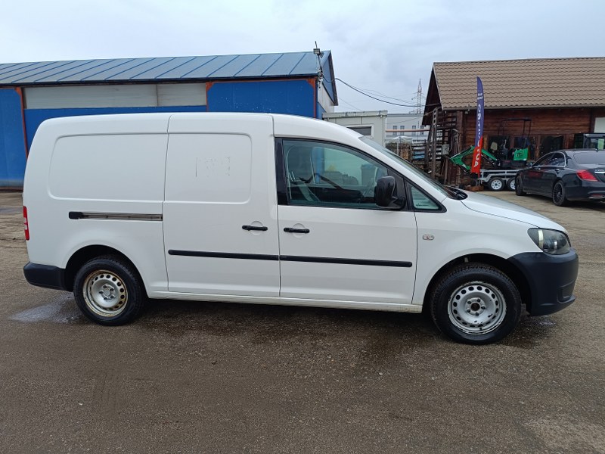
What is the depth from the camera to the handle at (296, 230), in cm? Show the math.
Opposite edges: (283, 230), (309, 231)
True span across the view ≈ 20.2 cm
Span in the image = √((309 - 283)² + (231 - 230)²) = 26 px
Focal length ≈ 420 px
Distance from the camera = focal length × true span / span in the image = 420 × 20.2 / 26 = 326.3 cm
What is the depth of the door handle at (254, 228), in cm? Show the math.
Opposite edges: (242, 227), (267, 228)
True span across the view ≈ 19.9 cm
Span in the image = √((267 - 242)² + (228 - 227)²) = 25 px
Distance from the camera = focal length × true span / span in the image = 420 × 19.9 / 25 = 334.3 cm
